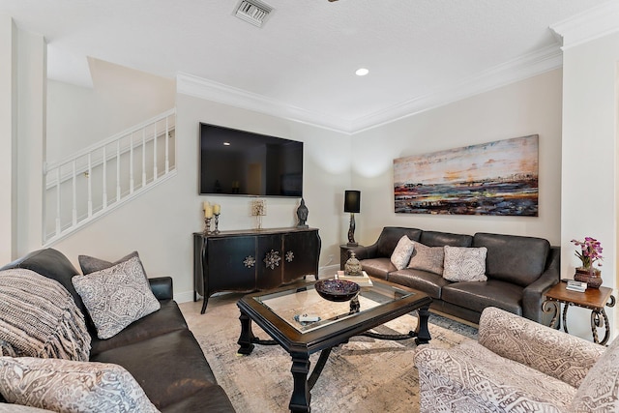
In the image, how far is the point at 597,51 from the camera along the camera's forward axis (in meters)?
2.13

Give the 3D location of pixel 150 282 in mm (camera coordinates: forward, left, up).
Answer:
(2113, 1272, -611)

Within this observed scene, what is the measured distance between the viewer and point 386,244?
3744mm

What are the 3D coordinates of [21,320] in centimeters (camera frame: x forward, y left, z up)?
(99, 108, -43)

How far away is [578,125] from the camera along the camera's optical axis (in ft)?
7.24

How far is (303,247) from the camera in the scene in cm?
361

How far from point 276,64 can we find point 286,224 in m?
2.16

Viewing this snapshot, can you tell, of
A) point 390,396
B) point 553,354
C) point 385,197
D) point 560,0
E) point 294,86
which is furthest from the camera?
point 385,197

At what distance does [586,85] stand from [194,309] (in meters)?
4.22

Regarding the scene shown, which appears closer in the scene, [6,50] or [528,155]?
[6,50]

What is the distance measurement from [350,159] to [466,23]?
9.12 ft

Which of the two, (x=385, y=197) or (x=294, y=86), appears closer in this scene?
(x=294, y=86)

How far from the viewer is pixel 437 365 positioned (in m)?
1.03

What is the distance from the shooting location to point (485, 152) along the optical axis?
10.0 feet

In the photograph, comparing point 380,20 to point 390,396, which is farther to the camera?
point 380,20

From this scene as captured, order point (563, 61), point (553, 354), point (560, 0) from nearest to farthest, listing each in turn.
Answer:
1. point (553, 354)
2. point (560, 0)
3. point (563, 61)

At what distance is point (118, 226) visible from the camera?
280 cm

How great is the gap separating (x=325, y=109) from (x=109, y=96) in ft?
9.82

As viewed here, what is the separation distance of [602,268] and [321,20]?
118 inches

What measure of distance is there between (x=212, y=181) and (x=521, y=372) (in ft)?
10.6

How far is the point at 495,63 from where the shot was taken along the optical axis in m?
2.80

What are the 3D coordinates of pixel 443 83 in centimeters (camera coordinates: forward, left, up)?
(327, -165, 152)

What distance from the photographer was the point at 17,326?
96 centimetres
